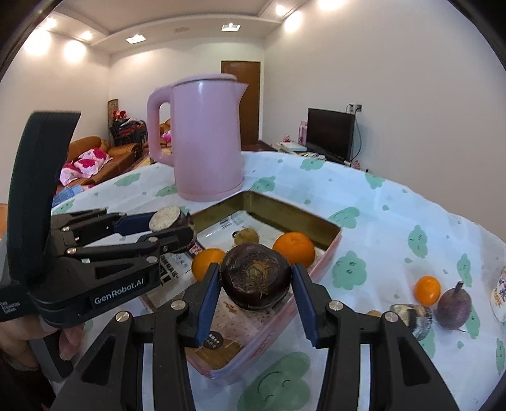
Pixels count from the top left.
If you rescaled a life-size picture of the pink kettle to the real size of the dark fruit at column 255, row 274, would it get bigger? no
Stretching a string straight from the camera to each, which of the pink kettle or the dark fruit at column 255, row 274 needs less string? the dark fruit
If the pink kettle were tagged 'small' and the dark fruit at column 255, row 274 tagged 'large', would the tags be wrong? yes
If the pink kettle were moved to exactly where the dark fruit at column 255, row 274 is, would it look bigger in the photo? yes
